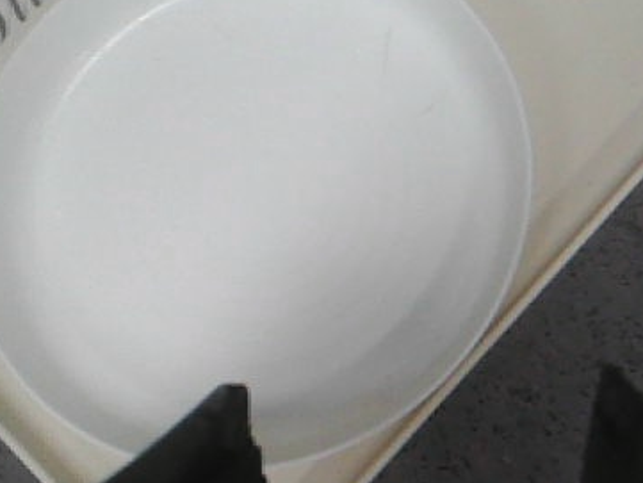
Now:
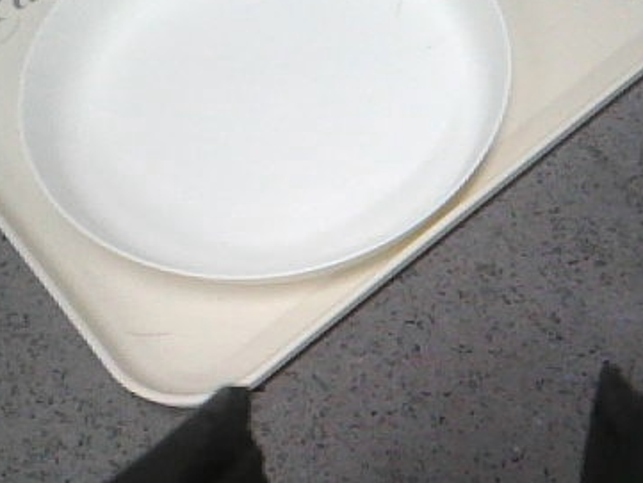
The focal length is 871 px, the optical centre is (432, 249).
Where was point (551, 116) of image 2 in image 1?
[579, 187]
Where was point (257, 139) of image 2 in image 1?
[243, 254]
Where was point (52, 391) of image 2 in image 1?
out of view
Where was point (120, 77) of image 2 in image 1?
[74, 185]
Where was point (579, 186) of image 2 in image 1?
[619, 276]
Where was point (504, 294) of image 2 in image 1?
[546, 426]
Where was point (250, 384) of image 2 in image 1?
out of view
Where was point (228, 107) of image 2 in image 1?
[204, 214]
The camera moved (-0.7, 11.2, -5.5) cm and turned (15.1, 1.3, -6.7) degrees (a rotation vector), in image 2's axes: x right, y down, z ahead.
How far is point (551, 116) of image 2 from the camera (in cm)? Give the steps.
Same point in image 1: (579, 187)
Lens distortion: small
With the camera's turn undone = (579, 187) rotated by (-15.1, -1.3, 6.7) degrees = (554, 435)
Shift in y = 435 - 116 = 319 px
Pixels from centre = 435 - 249 = 186 px
Depth = (focal length · move down - pixels from centre · move ahead) / shift = (871 · 11.2 - 186 · (-5.5)) / 319 = (9755.2 - (-1023)) / 319 = 10778.2 / 319 = 33.8 cm
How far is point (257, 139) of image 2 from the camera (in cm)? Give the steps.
Same point in image 1: (243, 254)
Lens distortion: small
With the camera's turn undone = (243, 254) rotated by (-15.1, -1.3, 6.7) degrees = (202, 465)
Shift in y = 465 - 139 = 326 px
Pixels from centre = 465 - 249 = 216 px
Depth = (focal length · move down - pixels from centre · move ahead) / shift = (871 · 11.2 - 216 · (-5.5)) / 326 = (9755.2 - (-1188)) / 326 = 10943.2 / 326 = 33.6 cm
